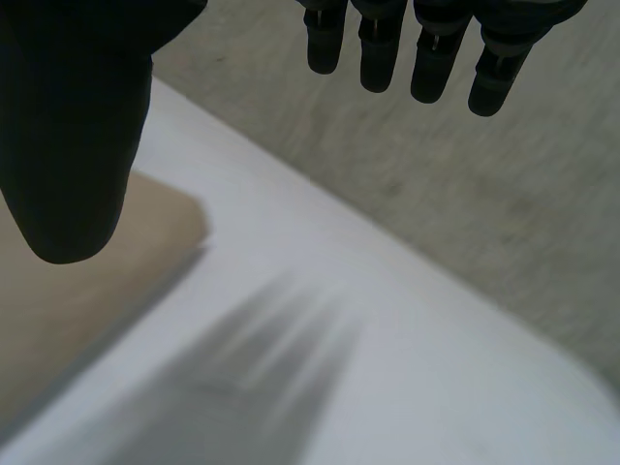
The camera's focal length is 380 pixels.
| deeper object, pixel column 347, row 282 vs pixel column 354, row 112 | pixel column 354, row 112 |
| deeper object, pixel column 452, row 268 vs pixel column 576, row 442 | pixel column 452, row 268 |
| deeper object, pixel column 197, row 57 vs pixel column 475, row 328 | pixel column 197, row 57 |
| pixel column 181, row 168 camera depth (centimeters) | 46.5 |
